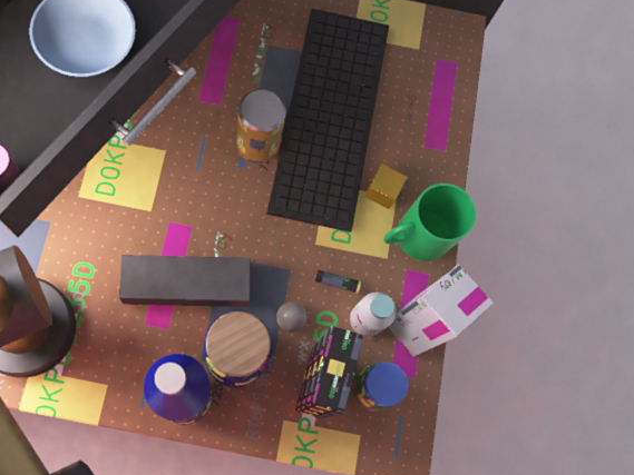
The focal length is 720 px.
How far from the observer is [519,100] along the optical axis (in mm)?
1891

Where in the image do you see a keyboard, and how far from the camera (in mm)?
[329, 121], 1120 mm

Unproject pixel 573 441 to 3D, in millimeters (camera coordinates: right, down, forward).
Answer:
(580, 463, 1662)

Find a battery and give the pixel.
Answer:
(338, 281)

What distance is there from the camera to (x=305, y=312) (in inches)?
40.19

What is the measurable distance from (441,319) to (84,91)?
496 millimetres

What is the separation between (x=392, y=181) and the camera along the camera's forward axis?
42.26 inches

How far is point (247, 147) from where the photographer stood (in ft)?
3.441

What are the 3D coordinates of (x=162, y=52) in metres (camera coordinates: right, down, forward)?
(-0.169, -0.202, 0.777)

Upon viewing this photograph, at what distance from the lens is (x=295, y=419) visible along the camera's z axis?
1001mm

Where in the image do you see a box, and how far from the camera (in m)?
[440, 312], 0.863 m

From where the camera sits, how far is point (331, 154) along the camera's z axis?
110.2 centimetres

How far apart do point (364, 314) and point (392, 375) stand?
9.0 cm

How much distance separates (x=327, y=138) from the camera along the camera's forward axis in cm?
111.1

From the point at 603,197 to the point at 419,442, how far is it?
1077 mm

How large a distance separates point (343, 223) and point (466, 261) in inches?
29.49

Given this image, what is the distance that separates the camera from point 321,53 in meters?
1.147
